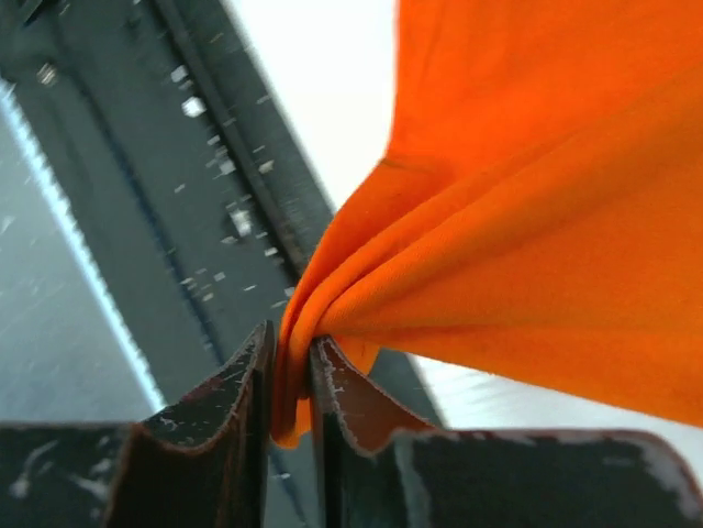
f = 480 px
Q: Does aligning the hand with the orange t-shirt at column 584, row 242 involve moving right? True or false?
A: true
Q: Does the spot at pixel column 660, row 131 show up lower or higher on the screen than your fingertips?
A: higher
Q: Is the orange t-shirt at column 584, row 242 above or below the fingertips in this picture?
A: above
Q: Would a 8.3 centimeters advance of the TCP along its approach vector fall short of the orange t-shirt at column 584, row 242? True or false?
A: false
